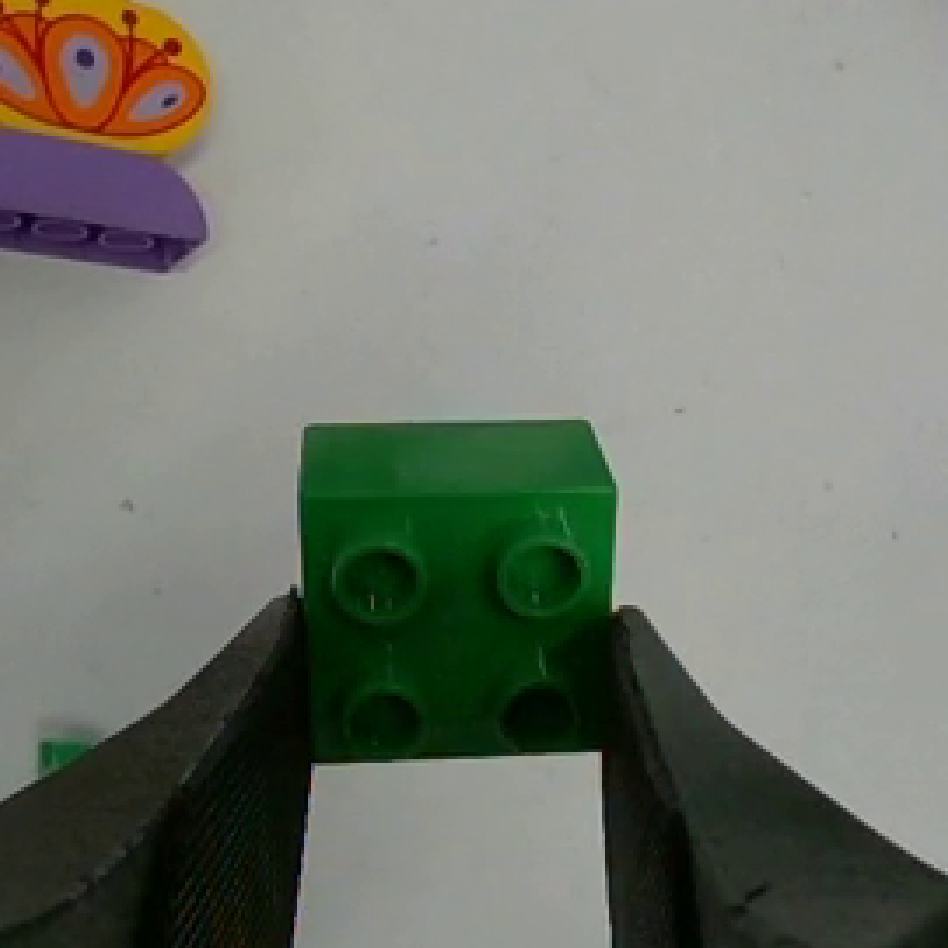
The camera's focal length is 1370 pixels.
<question>the small green plastic brick seen at (453,536), width
(a) 2.8 inches
(b) 1.2 inches
(c) 0.8 inches
(d) 1.8 inches</question>
<answer>b</answer>
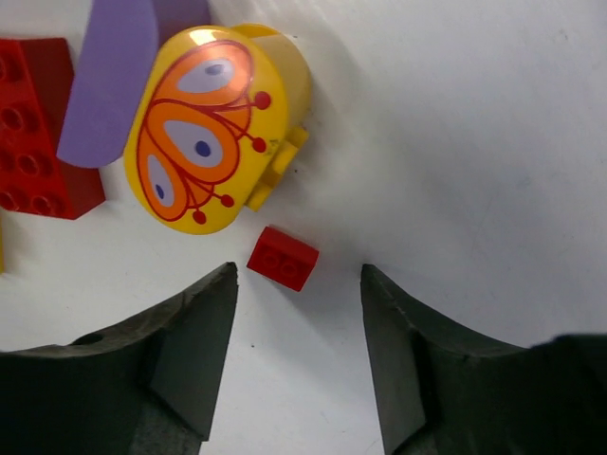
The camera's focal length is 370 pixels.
<question>the small red lego seen at (281,258), width
(a) 0.9 inches
(b) 3.8 inches
(c) 2.4 inches
(d) 1.5 inches</question>
<answer>a</answer>
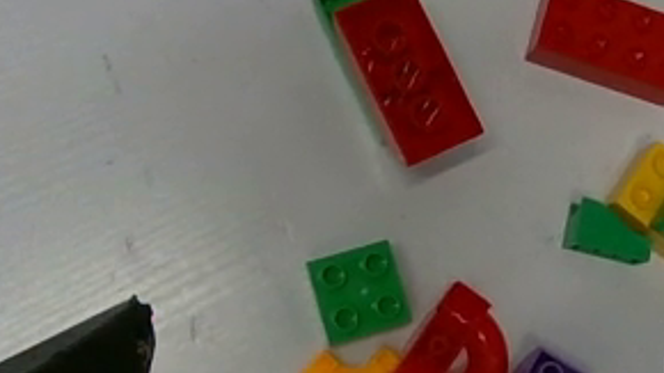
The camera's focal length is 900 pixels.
<question>the green square seen at (360,294), width
(a) 2.1 inches
(b) 3.8 inches
(c) 1.2 inches
(d) 0.7 inches</question>
<answer>c</answer>
